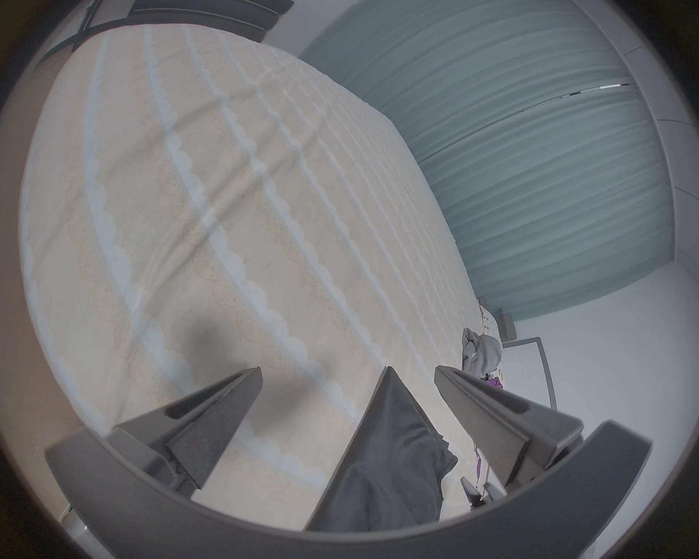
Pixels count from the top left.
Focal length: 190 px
### Let me check the distance from point column 368, row 285 to point column 489, row 255. [cm]
161.2

### Tell me the distance between the camera and point column 325, row 452. [cm]
13.4

### From the camera, how far is point column 314, row 277, in cm?
19.1

### Is point column 489, row 255 more remote from the camera than point column 183, row 295?
yes

### Compare the depth of point column 467, row 255 and point column 368, row 285. Which is farther?
point column 467, row 255

